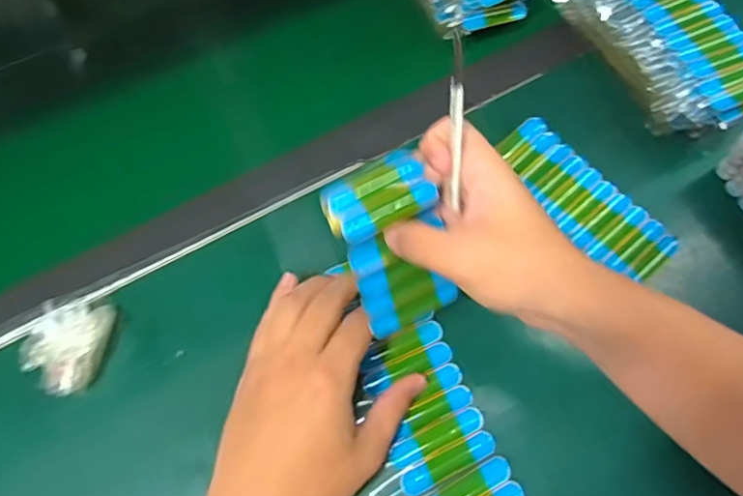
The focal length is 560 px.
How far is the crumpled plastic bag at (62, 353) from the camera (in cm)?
37.8
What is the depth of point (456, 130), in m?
0.307
